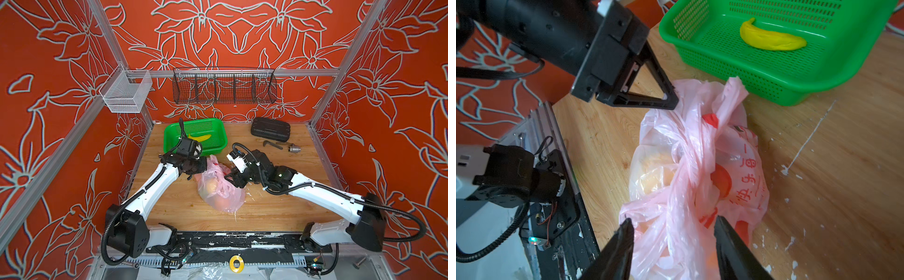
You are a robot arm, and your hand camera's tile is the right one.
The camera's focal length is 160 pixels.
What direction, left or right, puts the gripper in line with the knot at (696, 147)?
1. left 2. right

2

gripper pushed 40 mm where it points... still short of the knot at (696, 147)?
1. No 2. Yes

2

